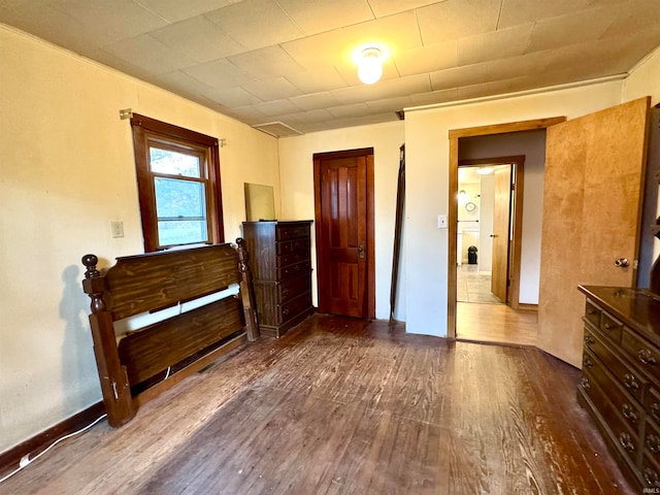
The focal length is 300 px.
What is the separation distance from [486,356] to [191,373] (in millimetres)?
2628

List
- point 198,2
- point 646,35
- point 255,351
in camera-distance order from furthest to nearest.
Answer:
point 255,351 → point 646,35 → point 198,2

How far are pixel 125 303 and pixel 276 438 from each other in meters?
1.35

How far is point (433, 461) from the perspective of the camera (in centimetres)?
158

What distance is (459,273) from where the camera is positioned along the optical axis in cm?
686

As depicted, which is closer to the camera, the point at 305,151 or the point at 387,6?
the point at 387,6

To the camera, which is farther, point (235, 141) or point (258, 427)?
point (235, 141)

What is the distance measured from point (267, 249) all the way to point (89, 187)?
1.64 meters

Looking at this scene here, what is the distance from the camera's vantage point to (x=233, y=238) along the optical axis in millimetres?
3287

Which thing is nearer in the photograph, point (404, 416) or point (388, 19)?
point (388, 19)

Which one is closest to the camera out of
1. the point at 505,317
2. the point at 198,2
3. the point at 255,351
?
the point at 198,2

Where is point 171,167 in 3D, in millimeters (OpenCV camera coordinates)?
(-1389, -702, 2637)

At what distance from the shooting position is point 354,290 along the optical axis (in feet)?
12.8

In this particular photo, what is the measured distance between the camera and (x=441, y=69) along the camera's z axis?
2.26m

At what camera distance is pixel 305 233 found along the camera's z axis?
386 cm

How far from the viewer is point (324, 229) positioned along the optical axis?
3961 millimetres

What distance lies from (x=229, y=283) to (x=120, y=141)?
150 cm

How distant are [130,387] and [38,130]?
5.64 feet

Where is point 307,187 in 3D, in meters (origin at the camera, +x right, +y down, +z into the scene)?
(-0.30, -0.80, 4.00)

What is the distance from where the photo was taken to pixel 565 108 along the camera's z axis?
103 inches

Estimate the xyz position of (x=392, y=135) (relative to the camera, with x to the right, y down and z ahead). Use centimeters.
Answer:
(74, -132, 355)

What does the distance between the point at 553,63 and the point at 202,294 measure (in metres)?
3.36

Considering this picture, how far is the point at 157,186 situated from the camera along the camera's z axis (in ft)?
8.20
